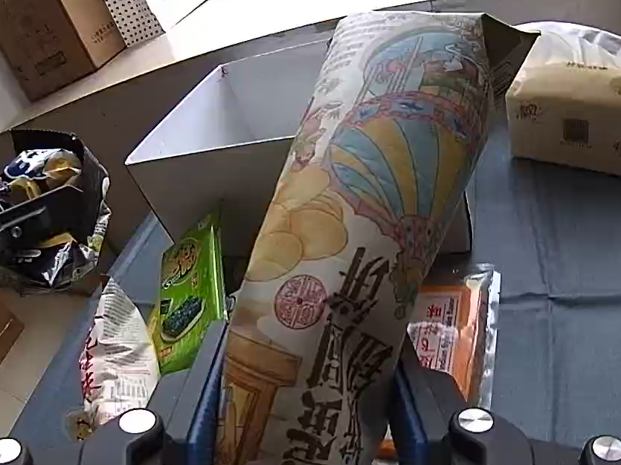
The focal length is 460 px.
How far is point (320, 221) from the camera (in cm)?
9.3
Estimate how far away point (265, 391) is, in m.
0.08
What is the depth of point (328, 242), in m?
0.09
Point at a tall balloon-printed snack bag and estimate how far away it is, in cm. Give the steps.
Pixel: (355, 254)
Edge pixels: (243, 277), (408, 324)
Size in pixels = √((408 − 243)² + (324 − 277)²) = 172 px
Real size ≈ 3.6 cm
Distance = focal length × real size / size in pixels = 460 × 3.6 / 172 = 9.6 cm
